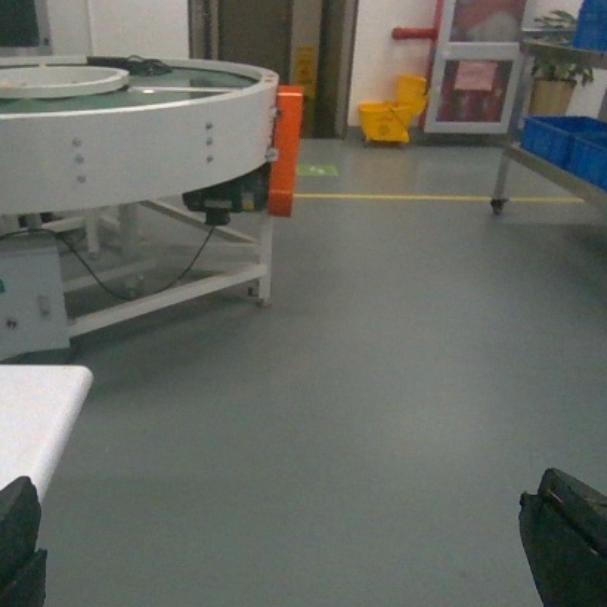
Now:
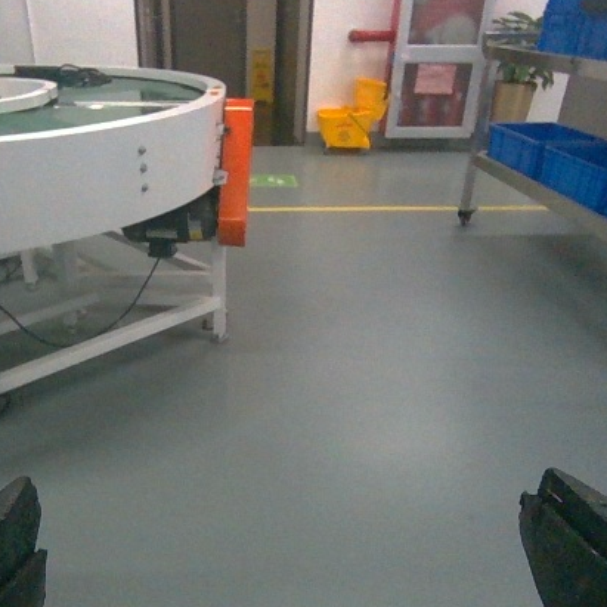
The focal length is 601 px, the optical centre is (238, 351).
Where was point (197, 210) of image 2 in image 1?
[250, 183]
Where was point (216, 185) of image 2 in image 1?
[268, 161]
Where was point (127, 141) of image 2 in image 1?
[197, 117]
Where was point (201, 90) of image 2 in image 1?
[255, 79]
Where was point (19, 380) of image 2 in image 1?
[93, 325]
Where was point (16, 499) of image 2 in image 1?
on the gripper
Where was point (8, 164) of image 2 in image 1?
[101, 132]
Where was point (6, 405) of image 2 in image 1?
[77, 350]
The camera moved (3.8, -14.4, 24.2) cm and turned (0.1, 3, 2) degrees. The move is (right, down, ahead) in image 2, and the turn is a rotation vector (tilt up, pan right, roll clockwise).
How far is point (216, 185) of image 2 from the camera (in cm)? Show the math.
Same point in image 1: (268, 161)
Lens distortion: small
With the camera's turn undone = (268, 161) rotated by (-0.1, -3, -2) degrees = (230, 162)
Parallax in y = 162 − 185 = -23 px
Pixels from centre = 162 − 351 = -189 px
Depth = (focal length × move down − pixels from centre × move ahead) ÷ parallax = (601 × (-14.4) − (-189) × 24.2) ÷ (-23) = (-8654.4 − (-4573.8)) ÷ (-23) = -4080.6 ÷ (-23) = 177.4 cm
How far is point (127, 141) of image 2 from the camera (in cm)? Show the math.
Same point in image 1: (197, 117)
Lens distortion: small
With the camera's turn undone = (197, 117) rotated by (-0.1, -3, -2) degrees = (157, 119)
Parallax in x = 157 − 127 = 30 px
Pixels from centre = 157 − 238 = -81 px
Depth = (focal length × move right − pixels from centre × move ahead) ÷ parallax = (601 × 3.8 − (-81) × 24.2) ÷ 30 = (2283.8 − (-1960.2)) ÷ 30 = 4244 ÷ 30 = 141.5 cm
